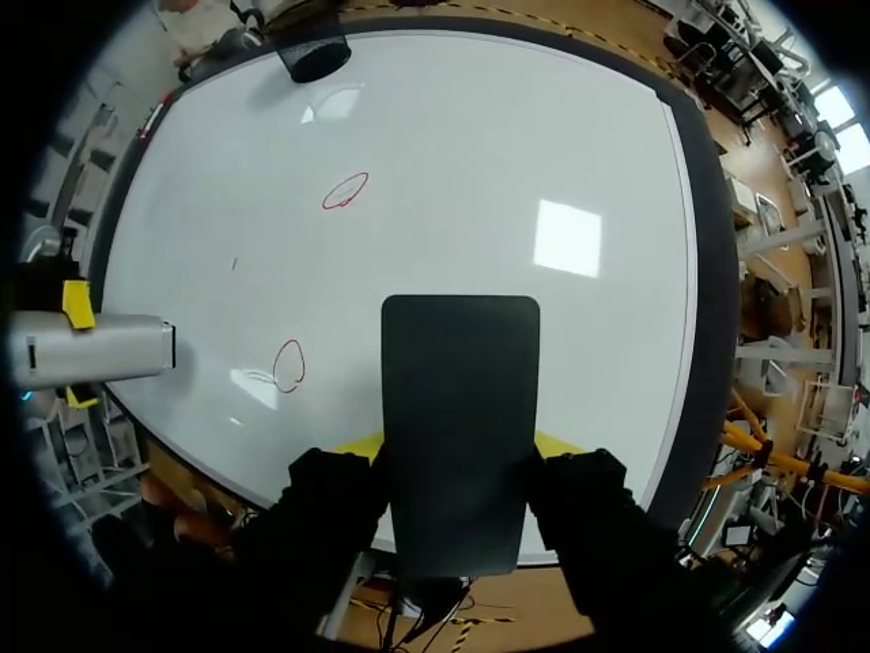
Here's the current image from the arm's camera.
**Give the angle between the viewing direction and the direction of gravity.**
About 3°

